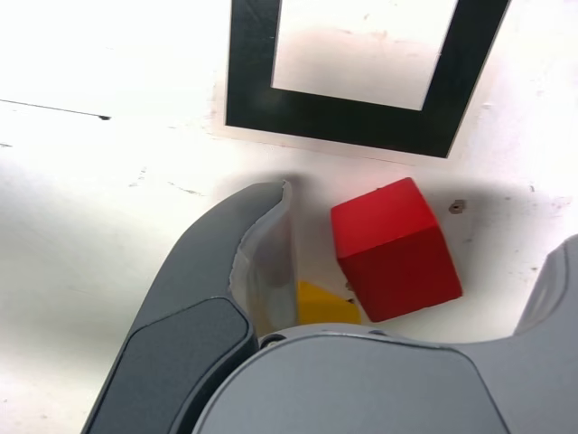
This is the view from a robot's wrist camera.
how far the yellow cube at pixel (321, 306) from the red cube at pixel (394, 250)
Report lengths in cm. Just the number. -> 7.6
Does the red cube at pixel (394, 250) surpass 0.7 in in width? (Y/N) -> Y.
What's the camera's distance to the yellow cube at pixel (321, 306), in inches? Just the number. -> 7.6
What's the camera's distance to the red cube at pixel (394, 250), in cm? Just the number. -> 13.0
